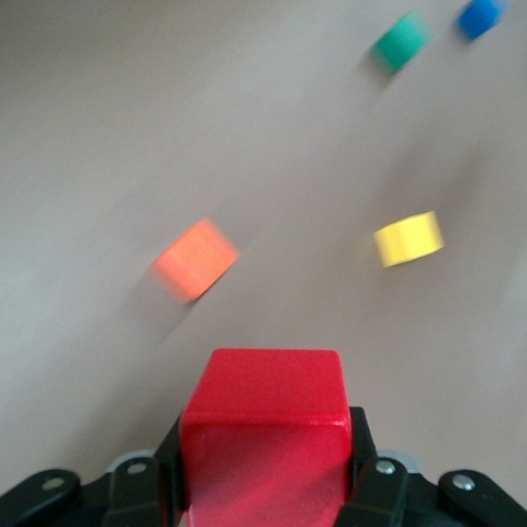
**If a laser pointer held at the yellow cube at pixel (411, 238) put its dot on the orange cube at pixel (201, 255), in which direction across the image was it shining, right or left?
a: right
b: left**
b

**Flicking between left and right images of a stereo camera here, which would appear to jump more: the red block at pixel (265, 419) or the blue block at pixel (477, 19)?
a: the blue block
b: the red block**
b

**Were both items moved onto the same ray from the camera without changing their distances, which would be the occluder, the red block at pixel (265, 419) or the yellow cube at pixel (411, 238)?
a: the yellow cube
b: the red block**
b

**Panning a tight window horizontally from the orange cube at pixel (201, 255) toward the blue block at pixel (477, 19): is that a pan to the left or right?
a: right
b: left**
a

**If you read the image row by row starting at the top edge, which of the blue block at pixel (477, 19) or the yellow cube at pixel (411, 238) comes up first?
a: the blue block
b: the yellow cube**
a

**Told to pick the object farther left in the photo, which should the robot choose: the red block at pixel (265, 419) or the blue block at pixel (477, 19)?
a: the blue block
b: the red block**
b

